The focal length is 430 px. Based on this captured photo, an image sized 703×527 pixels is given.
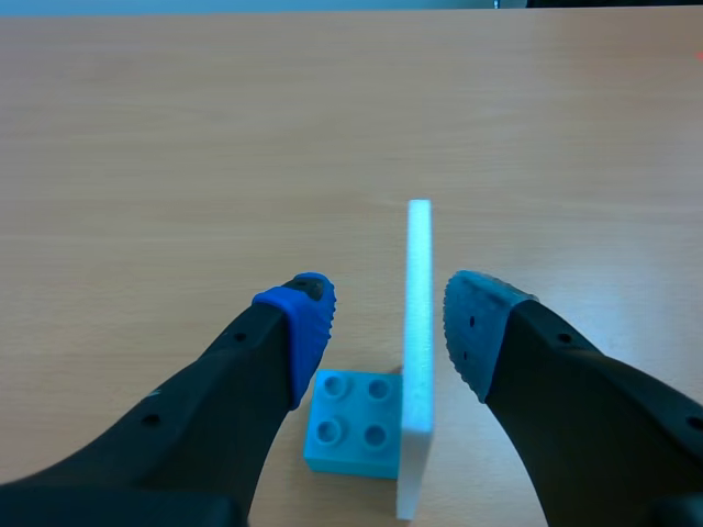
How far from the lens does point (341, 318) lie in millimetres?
196

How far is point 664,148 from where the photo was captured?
259mm

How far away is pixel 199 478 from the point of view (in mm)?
79

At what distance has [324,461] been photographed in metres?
0.147

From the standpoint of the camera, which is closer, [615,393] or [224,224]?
[615,393]

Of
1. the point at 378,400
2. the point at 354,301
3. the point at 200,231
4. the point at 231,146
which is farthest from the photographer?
the point at 231,146

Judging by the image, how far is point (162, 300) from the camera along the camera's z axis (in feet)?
0.679

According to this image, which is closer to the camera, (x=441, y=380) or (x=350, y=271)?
(x=441, y=380)

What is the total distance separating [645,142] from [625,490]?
25.6 centimetres

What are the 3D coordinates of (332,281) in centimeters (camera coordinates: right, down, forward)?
(-1.1, 0.5, 20.8)

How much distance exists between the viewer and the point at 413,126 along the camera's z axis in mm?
279

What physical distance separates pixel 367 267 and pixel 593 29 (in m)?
0.305

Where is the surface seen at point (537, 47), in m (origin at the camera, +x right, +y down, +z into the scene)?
(0.142, -0.175, 0.334)

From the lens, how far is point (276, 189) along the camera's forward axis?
248 mm

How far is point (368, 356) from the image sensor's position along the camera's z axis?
0.605 feet

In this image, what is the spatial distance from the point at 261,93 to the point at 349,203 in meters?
0.131

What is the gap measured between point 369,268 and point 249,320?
4.22 inches
